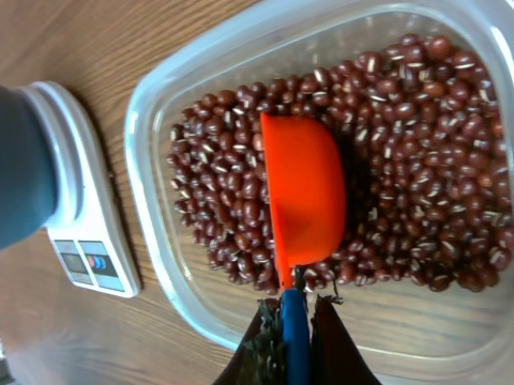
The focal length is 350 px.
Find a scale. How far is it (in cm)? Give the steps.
Position in the image: (84, 228)
Edge pixels: (42, 81), (103, 292)
Apparent size = √((103 − 42)² + (292 − 81)²) = 220 px
Physical size ≈ 21.6 cm
Distance = focal length × physical size ÷ apparent size = 350 × 21.6 ÷ 220 = 34.4 cm
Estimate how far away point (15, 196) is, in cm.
27.5
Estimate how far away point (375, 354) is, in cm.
19.3
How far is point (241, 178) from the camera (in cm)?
14.0
